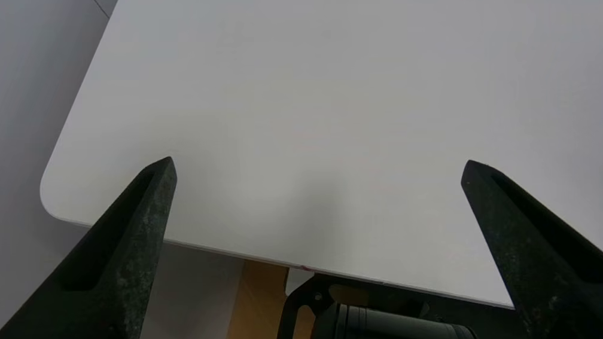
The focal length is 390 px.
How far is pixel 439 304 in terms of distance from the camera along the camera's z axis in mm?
232

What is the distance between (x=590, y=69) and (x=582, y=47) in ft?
0.056

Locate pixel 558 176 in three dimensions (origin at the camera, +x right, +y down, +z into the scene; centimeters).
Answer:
(15.1, 0.4, 22.9)

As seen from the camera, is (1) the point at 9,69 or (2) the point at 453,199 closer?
(2) the point at 453,199

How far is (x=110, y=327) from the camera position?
7.2 centimetres

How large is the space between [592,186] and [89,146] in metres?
0.328

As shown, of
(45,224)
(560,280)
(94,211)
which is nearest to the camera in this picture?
(560,280)

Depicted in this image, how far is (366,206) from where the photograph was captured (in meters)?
0.236

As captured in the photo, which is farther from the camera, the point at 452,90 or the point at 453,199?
the point at 452,90

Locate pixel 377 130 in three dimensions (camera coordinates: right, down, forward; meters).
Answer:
(0.049, -0.025, 0.254)

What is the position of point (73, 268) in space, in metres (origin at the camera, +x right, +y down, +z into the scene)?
(-0.047, 0.020, 0.077)

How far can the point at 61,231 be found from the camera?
1.068ft

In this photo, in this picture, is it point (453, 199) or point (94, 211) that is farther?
point (94, 211)

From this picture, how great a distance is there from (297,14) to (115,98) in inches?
6.01

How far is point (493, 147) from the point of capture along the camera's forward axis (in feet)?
0.789

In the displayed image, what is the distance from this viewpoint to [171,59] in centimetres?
29.6

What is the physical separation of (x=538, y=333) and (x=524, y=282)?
0.45 inches

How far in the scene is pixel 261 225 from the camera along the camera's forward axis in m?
0.239

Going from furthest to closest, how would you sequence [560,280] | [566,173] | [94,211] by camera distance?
[94,211] > [566,173] > [560,280]

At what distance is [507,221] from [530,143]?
6.63 inches

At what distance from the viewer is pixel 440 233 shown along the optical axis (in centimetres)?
22.5

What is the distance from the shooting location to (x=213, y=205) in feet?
0.813

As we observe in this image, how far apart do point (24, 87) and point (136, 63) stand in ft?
0.269
